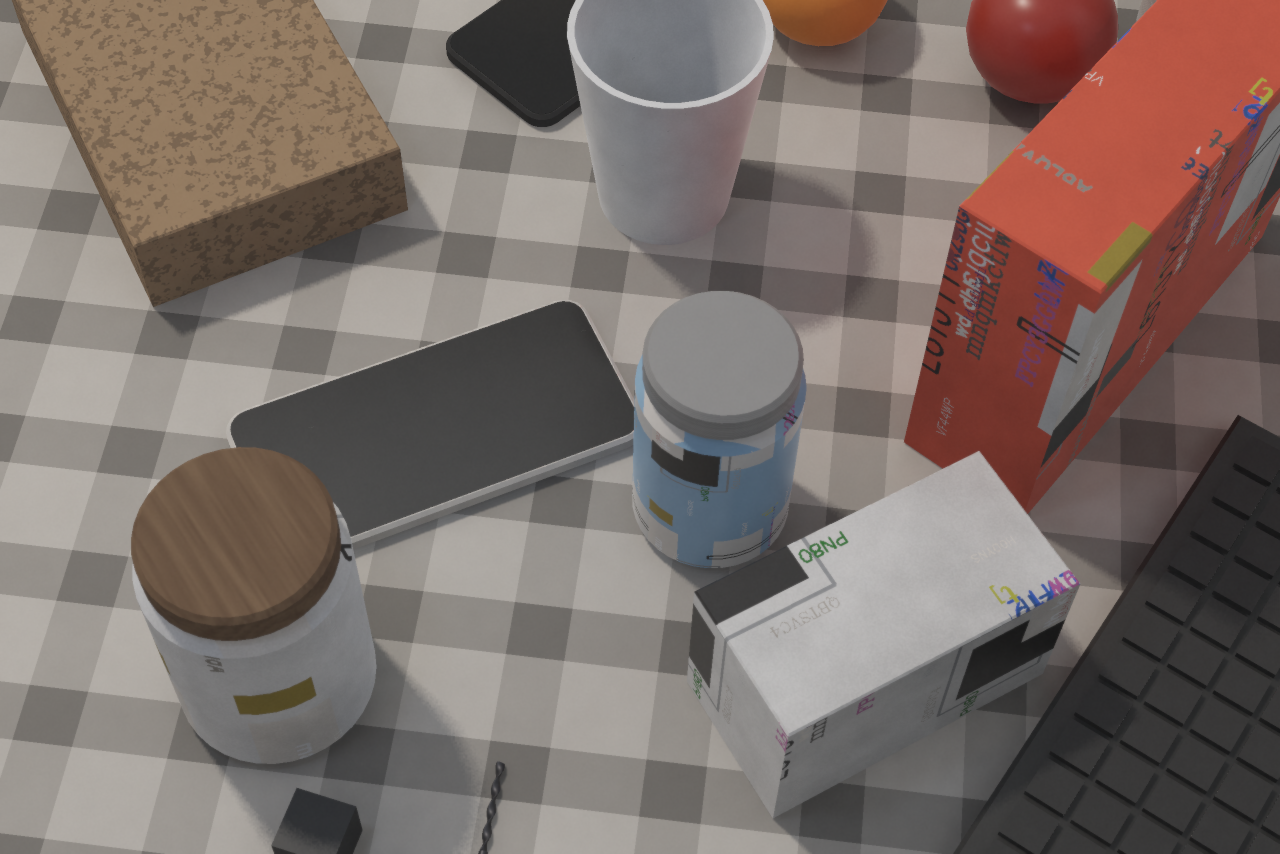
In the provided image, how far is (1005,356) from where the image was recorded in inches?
29.10

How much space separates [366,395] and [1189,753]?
0.351 meters

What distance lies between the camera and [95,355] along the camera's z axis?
845 mm

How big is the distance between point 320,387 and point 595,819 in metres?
0.217

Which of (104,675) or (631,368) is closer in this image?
(104,675)

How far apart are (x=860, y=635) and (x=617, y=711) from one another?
11.2cm

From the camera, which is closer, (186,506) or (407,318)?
(186,506)

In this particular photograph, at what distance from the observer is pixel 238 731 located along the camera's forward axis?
2.357 ft

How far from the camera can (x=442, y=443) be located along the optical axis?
0.814 meters

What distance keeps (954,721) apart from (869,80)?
323mm

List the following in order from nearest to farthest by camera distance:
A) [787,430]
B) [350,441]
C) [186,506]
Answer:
[186,506]
[787,430]
[350,441]

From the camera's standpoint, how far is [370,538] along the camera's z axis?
0.794 m

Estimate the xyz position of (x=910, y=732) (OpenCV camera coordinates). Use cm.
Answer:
(10.0, 11.3, 74.3)

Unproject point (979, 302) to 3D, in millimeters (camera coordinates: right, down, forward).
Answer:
(122, -45, 728)

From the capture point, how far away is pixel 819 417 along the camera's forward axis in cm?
83.4

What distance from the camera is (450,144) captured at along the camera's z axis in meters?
0.910

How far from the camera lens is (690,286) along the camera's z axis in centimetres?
86.9
